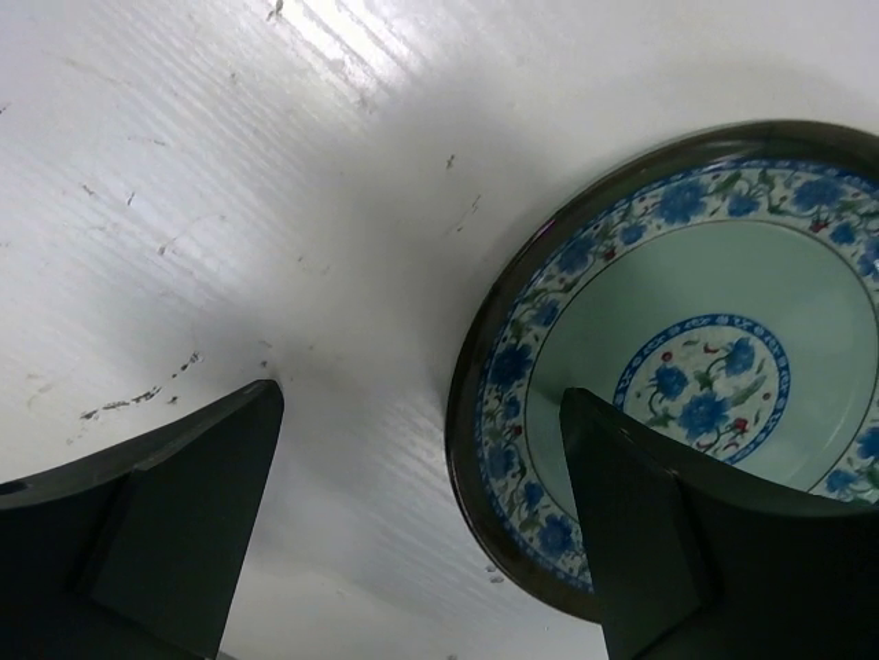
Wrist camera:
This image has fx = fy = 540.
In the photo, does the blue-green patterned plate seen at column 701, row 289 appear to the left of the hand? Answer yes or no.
no
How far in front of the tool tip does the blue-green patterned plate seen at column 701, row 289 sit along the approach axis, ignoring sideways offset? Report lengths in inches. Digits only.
0.9
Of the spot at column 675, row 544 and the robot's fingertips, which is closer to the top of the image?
the robot's fingertips
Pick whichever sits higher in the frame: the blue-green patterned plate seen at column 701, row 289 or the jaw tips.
the blue-green patterned plate seen at column 701, row 289
